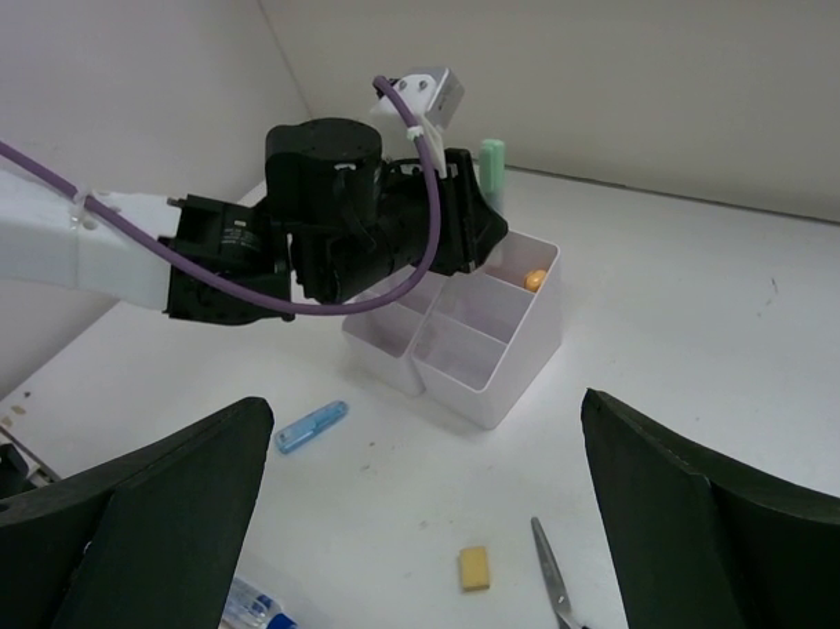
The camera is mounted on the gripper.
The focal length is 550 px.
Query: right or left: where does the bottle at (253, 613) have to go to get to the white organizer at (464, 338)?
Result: right
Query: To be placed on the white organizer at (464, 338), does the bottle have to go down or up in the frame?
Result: up
